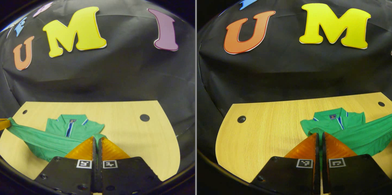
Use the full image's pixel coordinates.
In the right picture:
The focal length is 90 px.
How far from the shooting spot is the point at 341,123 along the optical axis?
0.262m

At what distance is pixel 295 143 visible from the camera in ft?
0.820

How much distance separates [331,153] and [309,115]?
0.903ft

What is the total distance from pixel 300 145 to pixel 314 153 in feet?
0.090

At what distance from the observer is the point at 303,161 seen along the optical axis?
0.064 meters

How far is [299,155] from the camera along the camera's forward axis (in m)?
0.081

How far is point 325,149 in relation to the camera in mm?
86

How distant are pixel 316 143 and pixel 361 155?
0.214ft

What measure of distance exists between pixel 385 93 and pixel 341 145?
683 millimetres

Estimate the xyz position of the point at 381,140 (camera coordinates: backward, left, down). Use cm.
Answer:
(-13.9, -26.7, 17.2)

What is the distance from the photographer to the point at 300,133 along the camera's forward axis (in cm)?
28.4

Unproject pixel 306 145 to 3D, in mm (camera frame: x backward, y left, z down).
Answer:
(-102, -11, 74)

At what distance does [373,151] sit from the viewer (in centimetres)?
12.8

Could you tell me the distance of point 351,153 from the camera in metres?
0.065

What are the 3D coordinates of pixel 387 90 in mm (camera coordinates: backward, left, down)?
(-356, -660, -62)

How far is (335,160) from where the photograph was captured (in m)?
0.056
